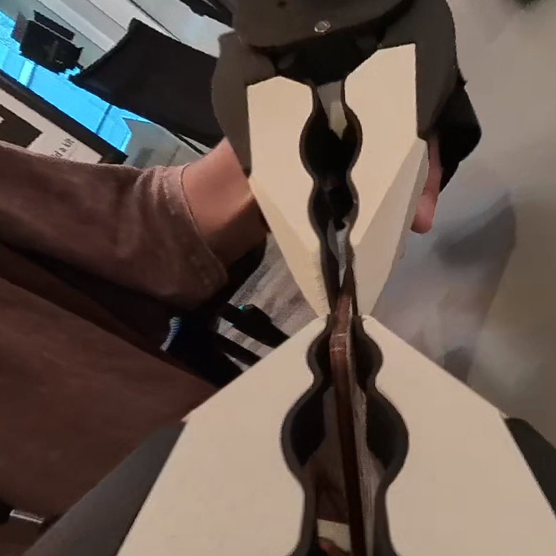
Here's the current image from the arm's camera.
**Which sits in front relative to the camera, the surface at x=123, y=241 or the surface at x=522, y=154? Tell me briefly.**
The surface at x=522, y=154 is the nearer one.

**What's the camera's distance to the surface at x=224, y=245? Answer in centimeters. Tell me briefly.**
Depth: 42.6 centimetres.

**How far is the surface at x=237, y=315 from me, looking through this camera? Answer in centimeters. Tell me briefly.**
Looks like 75.5 centimetres.

